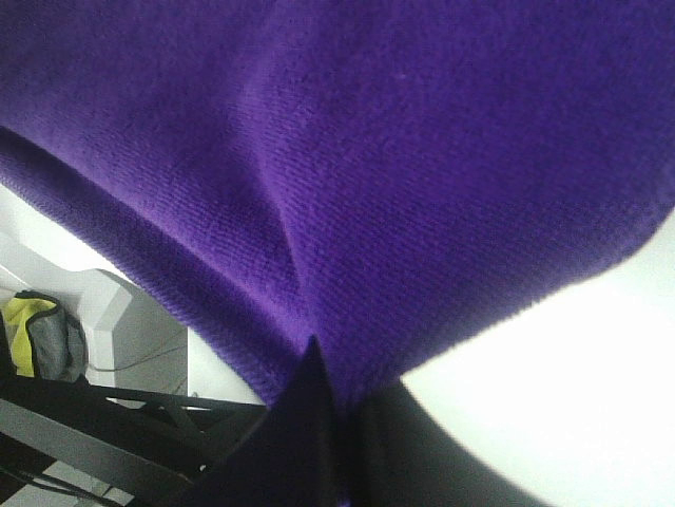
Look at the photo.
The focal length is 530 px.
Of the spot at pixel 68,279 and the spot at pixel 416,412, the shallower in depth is the spot at pixel 416,412.
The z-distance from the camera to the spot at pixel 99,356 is 135.5 cm.
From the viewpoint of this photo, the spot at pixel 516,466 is 22.0 cm away.
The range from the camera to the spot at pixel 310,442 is 7.5 cm.
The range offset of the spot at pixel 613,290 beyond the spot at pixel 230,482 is 11.0 cm.
